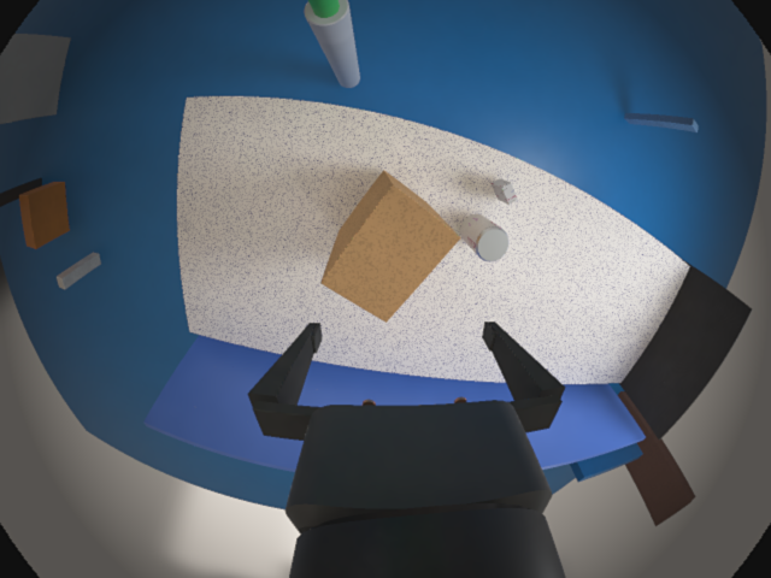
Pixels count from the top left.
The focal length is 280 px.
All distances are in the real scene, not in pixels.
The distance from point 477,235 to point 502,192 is 115 millimeters.
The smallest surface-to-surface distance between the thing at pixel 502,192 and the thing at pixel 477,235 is 50 millimeters.
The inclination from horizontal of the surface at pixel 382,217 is 0°.
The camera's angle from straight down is 29°.
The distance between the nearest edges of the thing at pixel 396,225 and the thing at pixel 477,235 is 95 millimeters.
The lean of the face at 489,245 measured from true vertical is 90°.
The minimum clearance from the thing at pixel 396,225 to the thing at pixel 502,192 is 153 millimeters.
